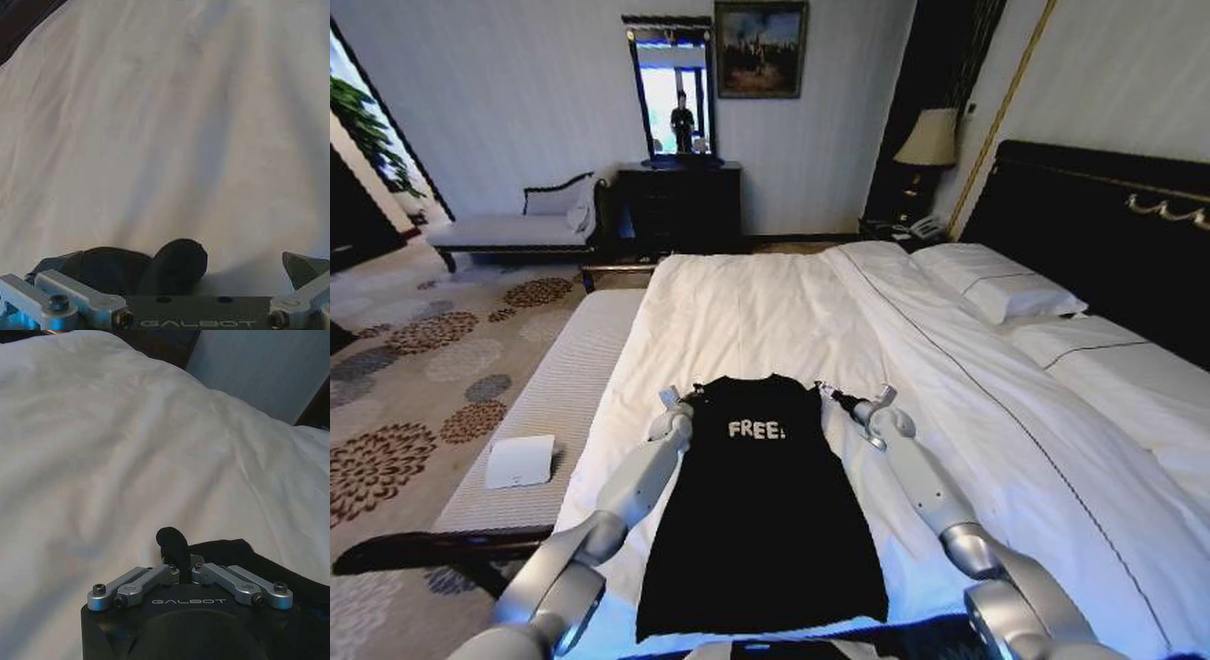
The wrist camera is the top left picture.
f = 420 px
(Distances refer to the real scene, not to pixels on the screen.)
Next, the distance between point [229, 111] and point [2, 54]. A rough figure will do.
~279 cm
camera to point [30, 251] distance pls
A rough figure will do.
~41 cm
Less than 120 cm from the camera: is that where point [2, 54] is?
No
